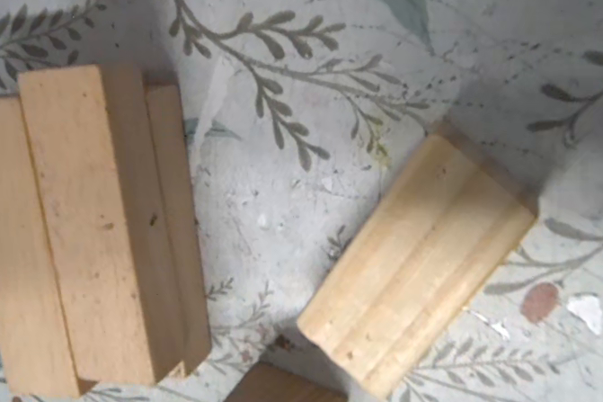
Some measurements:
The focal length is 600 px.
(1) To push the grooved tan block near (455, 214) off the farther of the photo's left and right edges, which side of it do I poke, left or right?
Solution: right
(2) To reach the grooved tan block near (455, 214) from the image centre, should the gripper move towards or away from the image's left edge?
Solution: away from
